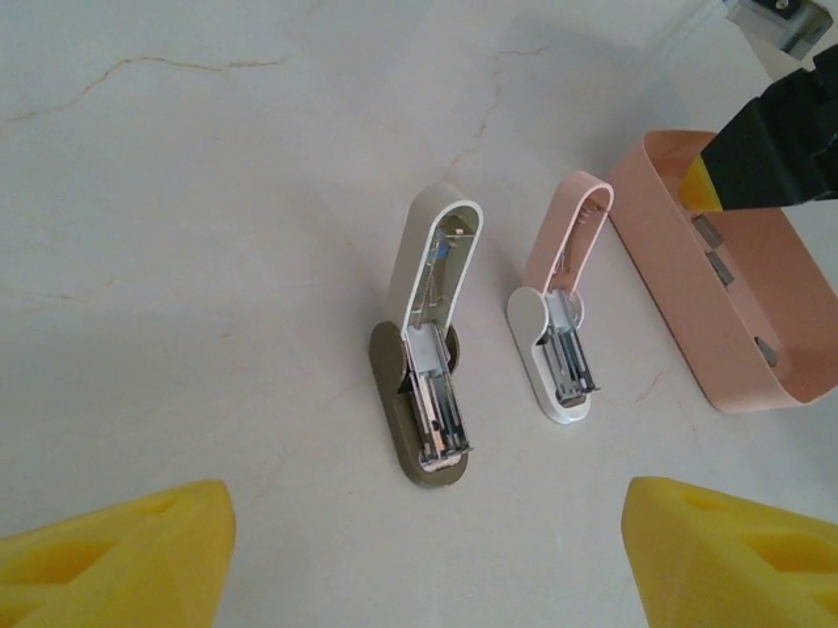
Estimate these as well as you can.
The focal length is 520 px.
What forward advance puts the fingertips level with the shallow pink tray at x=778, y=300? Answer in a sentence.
Measured along the approach axis, the fingertips are short of the shallow pink tray at x=778, y=300 by 10.5 in.

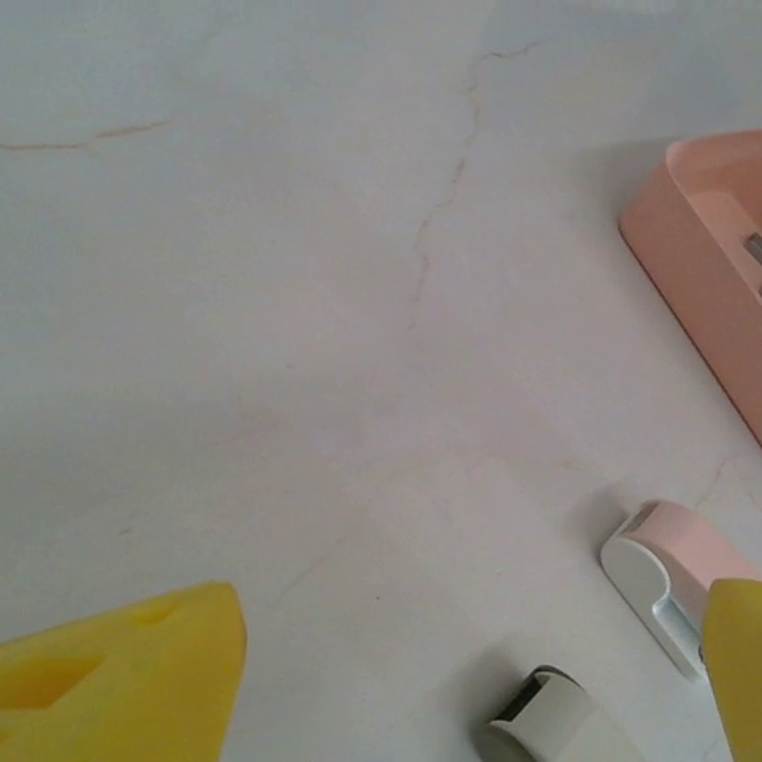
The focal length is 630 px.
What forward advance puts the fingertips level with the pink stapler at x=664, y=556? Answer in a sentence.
Measured along the approach axis, the fingertips are short of the pink stapler at x=664, y=556 by 3.5 in.

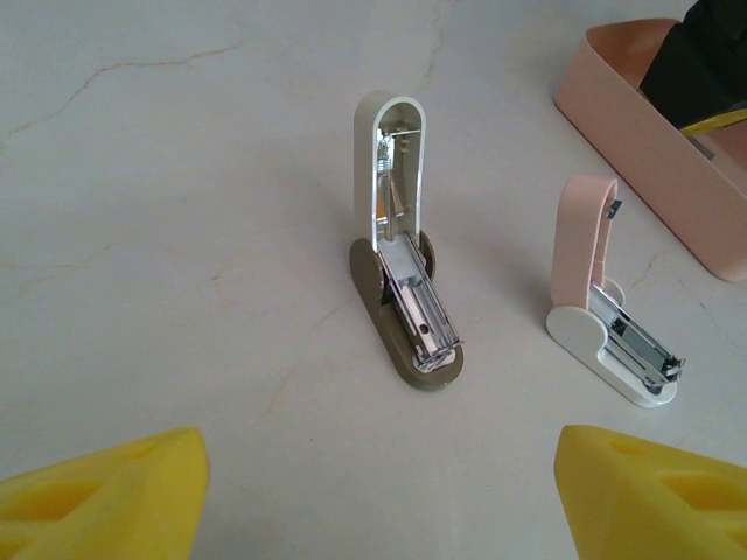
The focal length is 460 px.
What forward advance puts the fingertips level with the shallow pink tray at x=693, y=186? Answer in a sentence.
Measured along the approach axis, the fingertips are short of the shallow pink tray at x=693, y=186 by 7.0 in.

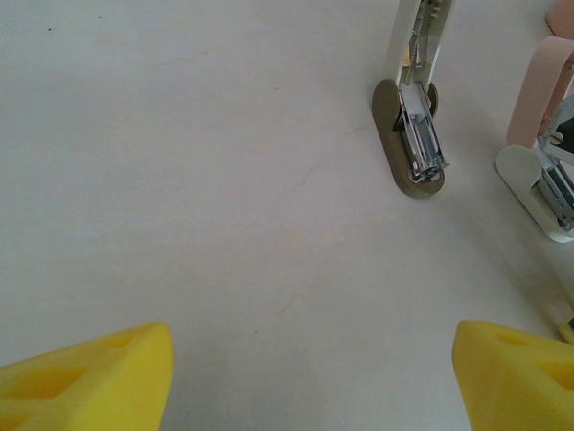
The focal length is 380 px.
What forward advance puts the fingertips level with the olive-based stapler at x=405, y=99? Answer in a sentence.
Measured along the approach axis, the fingertips are short of the olive-based stapler at x=405, y=99 by 5.3 in.

